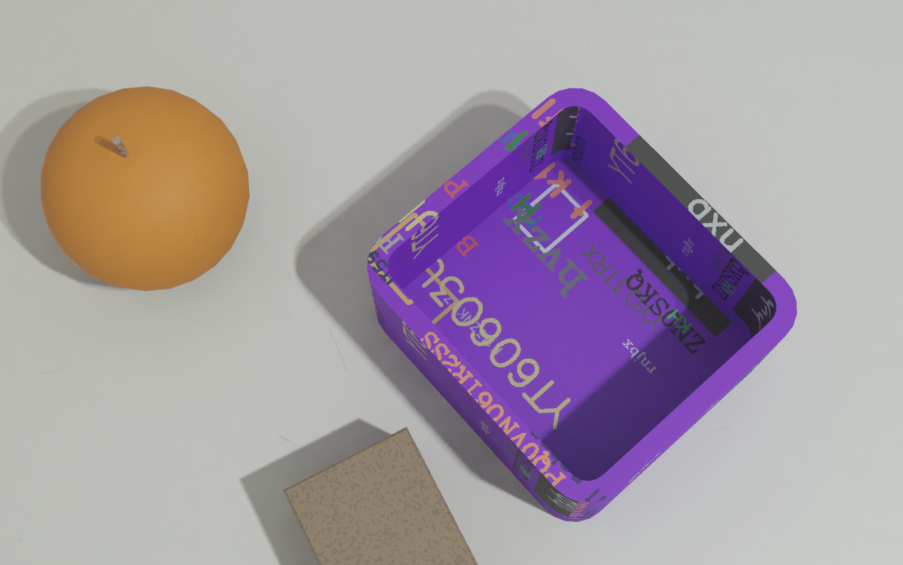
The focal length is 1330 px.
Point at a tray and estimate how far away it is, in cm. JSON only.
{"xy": [576, 301], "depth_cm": 43.3}
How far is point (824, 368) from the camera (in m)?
0.43
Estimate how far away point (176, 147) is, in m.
0.39
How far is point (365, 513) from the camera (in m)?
0.39
